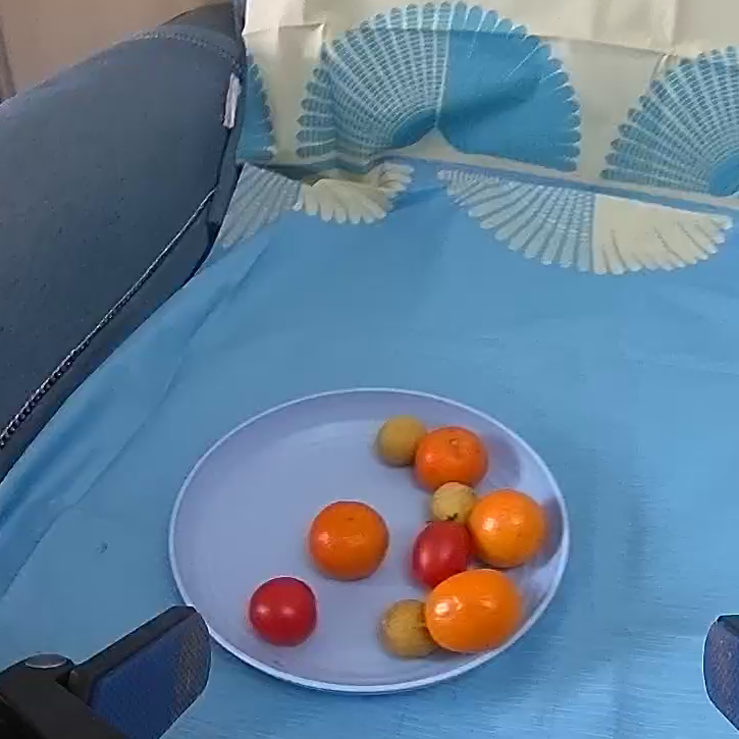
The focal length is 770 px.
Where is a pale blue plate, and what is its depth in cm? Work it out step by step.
Position in the image: (248, 502)
Endpoints: (170, 553), (567, 528)
Apparent span = sqrt((567 - 170)^2 + (553 - 528)^2) = 398 px
Real span ≈ 19.1 cm
Depth = focal length * real span / apparent span = 770 * 19.1 / 398 = 37.0 cm
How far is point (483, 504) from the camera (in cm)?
36.3
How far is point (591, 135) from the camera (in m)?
0.633
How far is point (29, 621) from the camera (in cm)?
32.8
